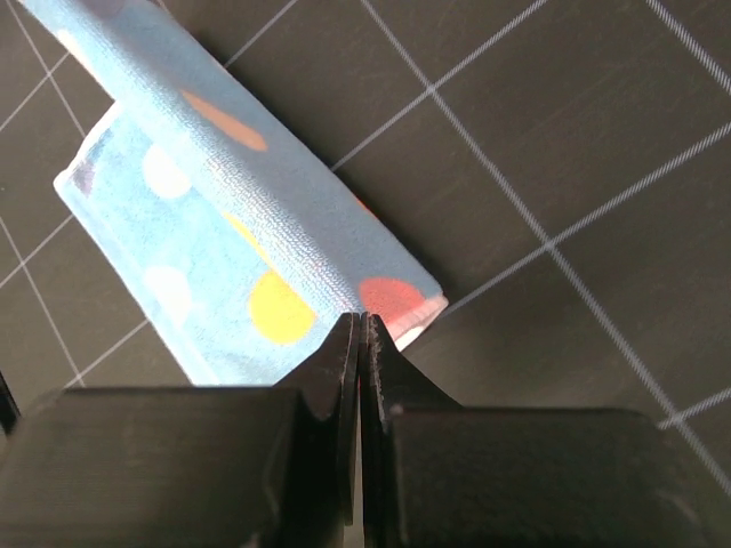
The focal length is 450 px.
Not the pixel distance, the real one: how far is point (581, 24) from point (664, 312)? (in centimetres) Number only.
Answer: 15
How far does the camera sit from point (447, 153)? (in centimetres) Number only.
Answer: 25
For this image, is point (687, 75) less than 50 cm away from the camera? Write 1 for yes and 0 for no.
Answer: 1
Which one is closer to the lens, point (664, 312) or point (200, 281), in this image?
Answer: point (664, 312)
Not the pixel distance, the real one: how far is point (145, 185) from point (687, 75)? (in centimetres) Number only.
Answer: 32
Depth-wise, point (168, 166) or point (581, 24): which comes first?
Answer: point (581, 24)
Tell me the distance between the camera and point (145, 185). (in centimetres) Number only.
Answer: 30
